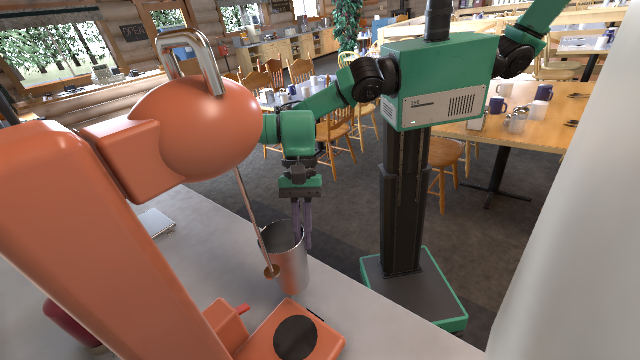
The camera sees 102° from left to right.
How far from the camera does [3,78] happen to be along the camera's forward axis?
442.7cm

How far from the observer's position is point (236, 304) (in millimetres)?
626

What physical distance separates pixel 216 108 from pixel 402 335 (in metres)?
0.537

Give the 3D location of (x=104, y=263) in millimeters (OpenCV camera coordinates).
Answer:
(-158, 61, 192)

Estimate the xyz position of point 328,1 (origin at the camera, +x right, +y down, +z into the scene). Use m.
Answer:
(0.321, -6.738, 9.879)

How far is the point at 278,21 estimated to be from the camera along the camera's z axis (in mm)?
8410

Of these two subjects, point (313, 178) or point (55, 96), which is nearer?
point (313, 178)

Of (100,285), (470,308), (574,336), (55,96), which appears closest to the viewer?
(574,336)

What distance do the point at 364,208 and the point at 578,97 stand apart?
64.28 inches

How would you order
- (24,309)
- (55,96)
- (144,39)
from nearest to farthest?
(24,309), (55,96), (144,39)

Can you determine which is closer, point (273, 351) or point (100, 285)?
point (100, 285)

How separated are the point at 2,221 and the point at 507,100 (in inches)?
93.18

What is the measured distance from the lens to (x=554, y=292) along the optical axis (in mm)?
94

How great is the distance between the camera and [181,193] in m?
1.087

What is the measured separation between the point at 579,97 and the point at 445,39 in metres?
1.774

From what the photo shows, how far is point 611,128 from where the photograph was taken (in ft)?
0.294

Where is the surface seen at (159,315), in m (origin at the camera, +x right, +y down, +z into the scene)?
(-0.145, 0.123, 0.237)

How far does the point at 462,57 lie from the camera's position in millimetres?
647

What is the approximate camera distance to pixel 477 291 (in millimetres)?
1501

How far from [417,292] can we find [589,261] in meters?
1.383

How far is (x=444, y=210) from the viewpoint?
2.089 meters

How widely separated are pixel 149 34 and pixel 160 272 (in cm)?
745.1

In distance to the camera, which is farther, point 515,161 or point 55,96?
point 55,96
